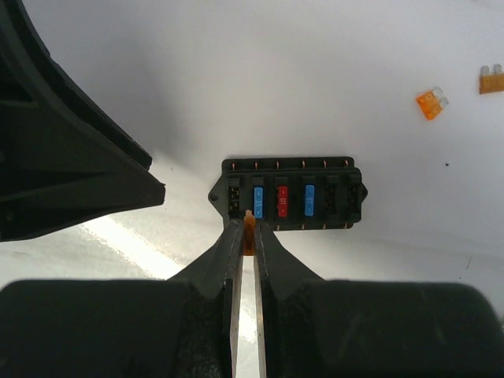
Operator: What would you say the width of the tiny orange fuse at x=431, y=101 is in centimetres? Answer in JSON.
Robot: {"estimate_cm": 2.1}
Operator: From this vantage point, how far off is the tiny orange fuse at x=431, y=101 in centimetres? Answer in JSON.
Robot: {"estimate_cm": 22.4}
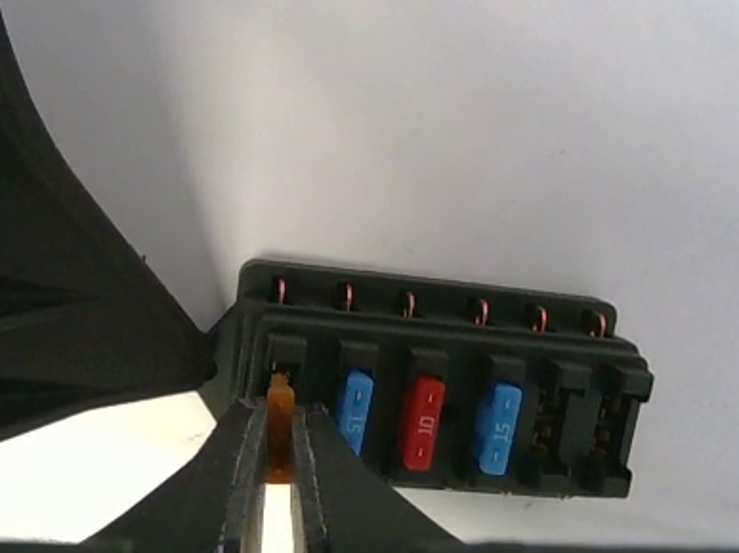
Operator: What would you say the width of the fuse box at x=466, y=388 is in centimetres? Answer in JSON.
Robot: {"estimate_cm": 4.7}
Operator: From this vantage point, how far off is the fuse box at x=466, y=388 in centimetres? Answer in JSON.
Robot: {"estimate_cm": 16.3}
